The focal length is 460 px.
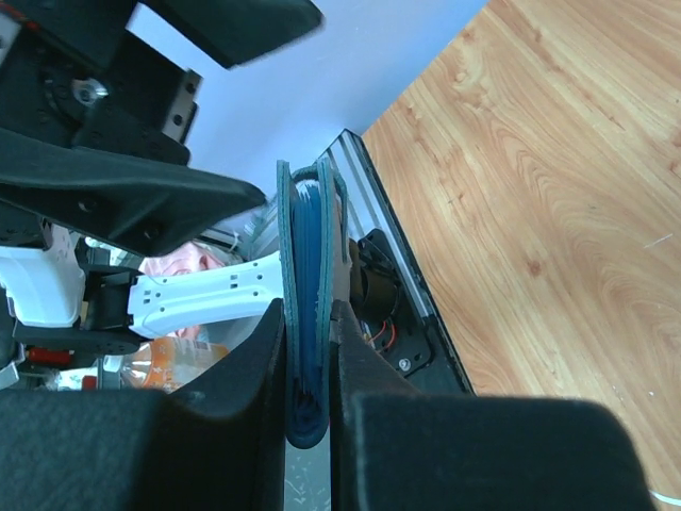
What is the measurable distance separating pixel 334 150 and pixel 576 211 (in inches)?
16.35

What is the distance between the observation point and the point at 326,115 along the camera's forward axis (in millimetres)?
715

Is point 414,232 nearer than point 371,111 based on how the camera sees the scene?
Yes

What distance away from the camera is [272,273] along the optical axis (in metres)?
0.478

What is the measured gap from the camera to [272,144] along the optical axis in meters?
0.730

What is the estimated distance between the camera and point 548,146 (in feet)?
1.554

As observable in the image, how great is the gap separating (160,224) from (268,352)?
12.9 centimetres

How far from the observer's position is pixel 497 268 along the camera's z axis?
481 millimetres

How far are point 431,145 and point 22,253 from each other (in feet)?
1.518

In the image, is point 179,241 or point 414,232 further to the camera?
point 414,232

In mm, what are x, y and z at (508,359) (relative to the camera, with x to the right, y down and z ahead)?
(162, 101, 446)

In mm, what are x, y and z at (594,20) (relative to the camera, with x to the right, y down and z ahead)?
(263, -244, 473)

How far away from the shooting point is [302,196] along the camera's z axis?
0.122 metres

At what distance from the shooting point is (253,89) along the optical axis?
2.130 feet

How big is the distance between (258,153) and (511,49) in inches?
15.64

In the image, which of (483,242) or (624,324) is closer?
(624,324)

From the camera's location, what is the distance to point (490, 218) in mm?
503

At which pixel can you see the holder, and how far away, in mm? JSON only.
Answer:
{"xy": [306, 245], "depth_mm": 119}
